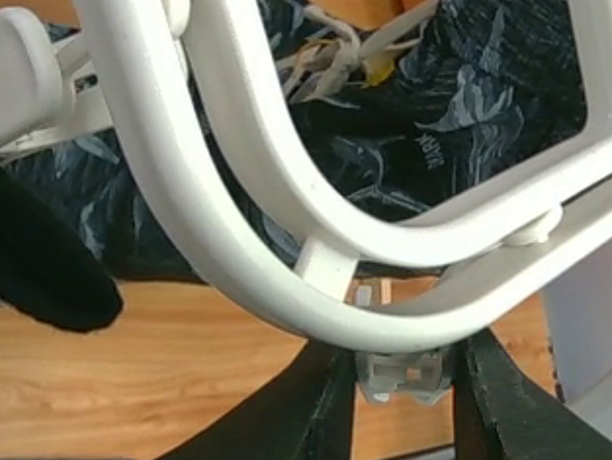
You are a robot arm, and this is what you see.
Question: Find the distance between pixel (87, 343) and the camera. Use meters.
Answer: 0.495

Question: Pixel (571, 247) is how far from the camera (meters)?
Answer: 0.131

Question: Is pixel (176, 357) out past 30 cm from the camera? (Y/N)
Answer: Y.

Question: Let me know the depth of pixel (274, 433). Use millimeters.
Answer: 88

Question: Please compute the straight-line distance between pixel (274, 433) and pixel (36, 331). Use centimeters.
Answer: 42.0

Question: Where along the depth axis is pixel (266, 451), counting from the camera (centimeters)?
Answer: 8.3

